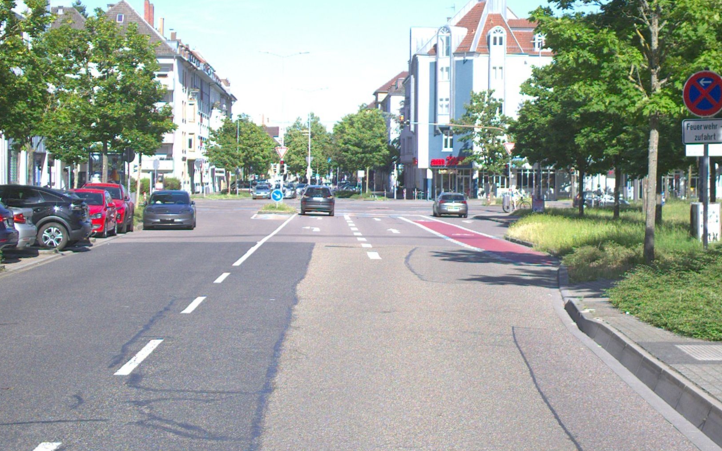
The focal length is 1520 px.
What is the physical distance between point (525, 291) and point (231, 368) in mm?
10989

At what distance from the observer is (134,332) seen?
15281 millimetres

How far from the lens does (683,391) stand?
1137cm

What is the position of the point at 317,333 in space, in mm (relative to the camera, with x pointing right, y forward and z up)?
(-445, 15598, -1097)

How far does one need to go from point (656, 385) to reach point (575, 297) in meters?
9.76

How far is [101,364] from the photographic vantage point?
494 inches

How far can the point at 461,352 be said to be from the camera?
14.1m

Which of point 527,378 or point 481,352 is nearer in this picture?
point 527,378

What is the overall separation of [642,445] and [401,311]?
926 centimetres

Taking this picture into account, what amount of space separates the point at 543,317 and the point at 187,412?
358 inches

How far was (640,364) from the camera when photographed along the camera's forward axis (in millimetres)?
13558

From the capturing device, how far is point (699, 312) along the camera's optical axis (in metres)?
15.0

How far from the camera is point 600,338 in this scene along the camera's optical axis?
637 inches

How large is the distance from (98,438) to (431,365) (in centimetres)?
454

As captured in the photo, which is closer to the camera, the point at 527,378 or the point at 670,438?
the point at 670,438

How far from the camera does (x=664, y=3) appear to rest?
2695 cm

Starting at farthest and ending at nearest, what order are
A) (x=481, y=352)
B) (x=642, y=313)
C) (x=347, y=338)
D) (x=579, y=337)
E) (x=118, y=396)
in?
1. (x=642, y=313)
2. (x=579, y=337)
3. (x=347, y=338)
4. (x=481, y=352)
5. (x=118, y=396)

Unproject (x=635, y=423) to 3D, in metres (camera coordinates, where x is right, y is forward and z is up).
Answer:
(1.85, 10.28, -1.33)

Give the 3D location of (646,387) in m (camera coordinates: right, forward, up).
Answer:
(2.30, 12.28, -1.30)

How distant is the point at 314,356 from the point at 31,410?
12.8 feet

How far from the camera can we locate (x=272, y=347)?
14.2 m

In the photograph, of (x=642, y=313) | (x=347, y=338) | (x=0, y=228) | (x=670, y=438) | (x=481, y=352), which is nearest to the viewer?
(x=670, y=438)

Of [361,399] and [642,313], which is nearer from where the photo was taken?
[361,399]
